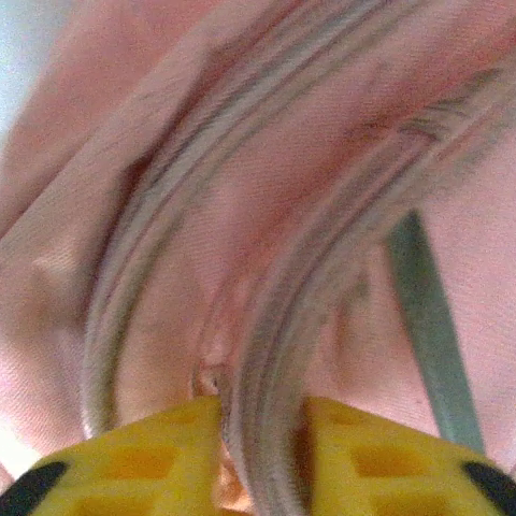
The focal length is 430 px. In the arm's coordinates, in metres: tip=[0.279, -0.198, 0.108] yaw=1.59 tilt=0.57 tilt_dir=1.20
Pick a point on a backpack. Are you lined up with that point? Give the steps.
Backpack: at (132, 273)
Going straight down, the gripper lands at: (260, 415)
Gap right in the picture ≈ -0.014 m
Gap up in the picture ≈ 0.022 m
Picture right, in the arm's axes = (cos(yaw), sin(yaw)) = (cos(1.59), sin(1.59)) = (-0.019, 1.000)
Picture up, in the arm's axes = (-sin(yaw), cos(yaw)) = (-1.000, -0.019)
Move = gap right * picture right + gap up * picture up = -0.014 * (-0.019, 1.000) + 0.022 * (-1.000, -0.019) = (-0.022, -0.014) m
New position = tip + move = (0.279, -0.198) + (-0.022, -0.014) = (0.257, -0.212) m
Length of the move = sqrt((-0.022)^2 + (-0.014)^2) = 0.026 m
Lined up (within 0.02 m)? 0.026 >= 0.02, so no
